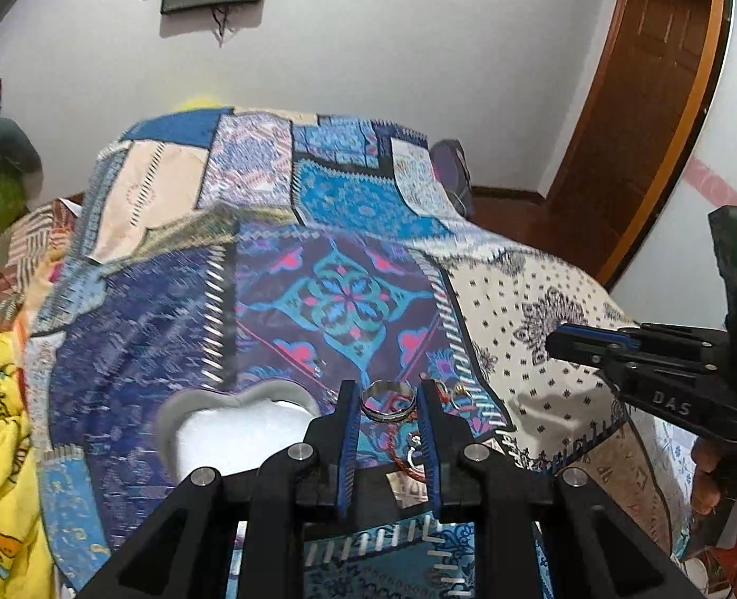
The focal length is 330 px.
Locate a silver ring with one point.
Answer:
(388, 399)

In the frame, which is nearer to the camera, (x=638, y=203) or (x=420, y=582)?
(x=420, y=582)

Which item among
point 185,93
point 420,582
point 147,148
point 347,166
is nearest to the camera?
point 420,582

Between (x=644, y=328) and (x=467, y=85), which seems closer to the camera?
(x=644, y=328)

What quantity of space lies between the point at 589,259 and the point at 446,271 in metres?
1.804

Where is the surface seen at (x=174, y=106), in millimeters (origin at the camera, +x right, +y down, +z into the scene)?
(-818, -800, 991)

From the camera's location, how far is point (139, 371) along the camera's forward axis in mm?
193

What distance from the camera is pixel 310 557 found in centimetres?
13.3

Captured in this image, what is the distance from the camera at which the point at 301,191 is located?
0.552m

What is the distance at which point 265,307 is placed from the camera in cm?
25.2

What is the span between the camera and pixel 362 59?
3.666 feet

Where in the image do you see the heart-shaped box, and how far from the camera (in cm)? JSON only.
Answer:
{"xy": [199, 407], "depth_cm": 16.8}

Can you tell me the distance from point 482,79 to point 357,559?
182.7 cm

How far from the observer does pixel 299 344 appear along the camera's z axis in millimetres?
241

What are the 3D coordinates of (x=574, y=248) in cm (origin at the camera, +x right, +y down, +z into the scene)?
(128.9, -33.2, 172.3)

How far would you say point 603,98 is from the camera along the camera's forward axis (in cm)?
126.7

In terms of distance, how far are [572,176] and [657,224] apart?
105.7cm

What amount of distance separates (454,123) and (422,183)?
1066mm

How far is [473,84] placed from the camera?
132.0 centimetres
